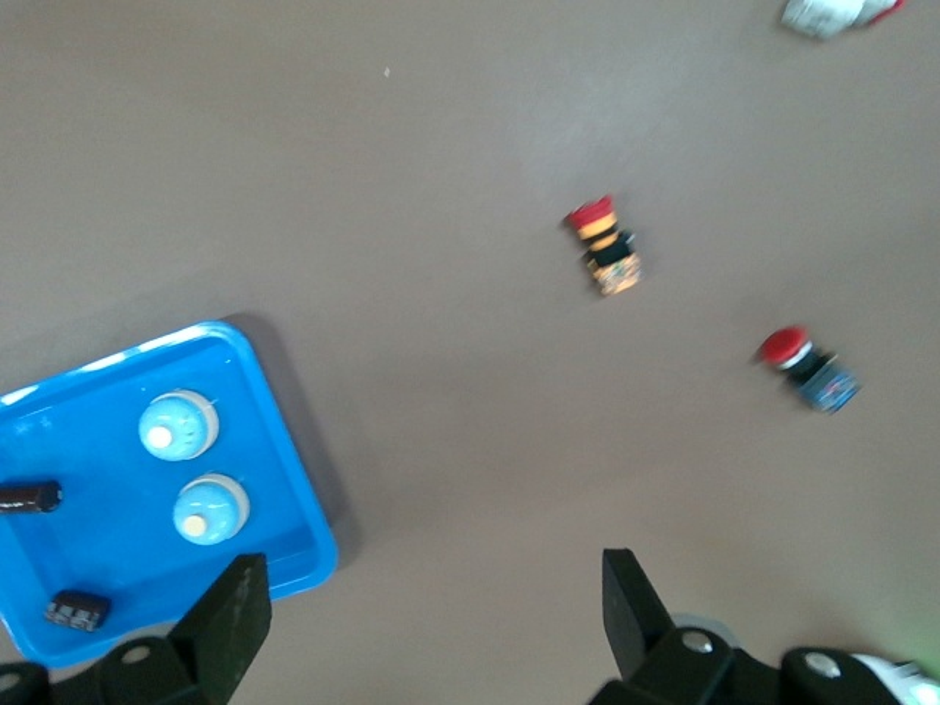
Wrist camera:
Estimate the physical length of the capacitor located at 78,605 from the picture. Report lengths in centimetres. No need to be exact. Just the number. 5
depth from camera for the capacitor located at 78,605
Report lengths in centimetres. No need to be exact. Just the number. 53
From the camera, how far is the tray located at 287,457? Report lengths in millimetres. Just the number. 502
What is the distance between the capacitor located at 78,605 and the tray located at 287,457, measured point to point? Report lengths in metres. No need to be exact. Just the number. 0.26
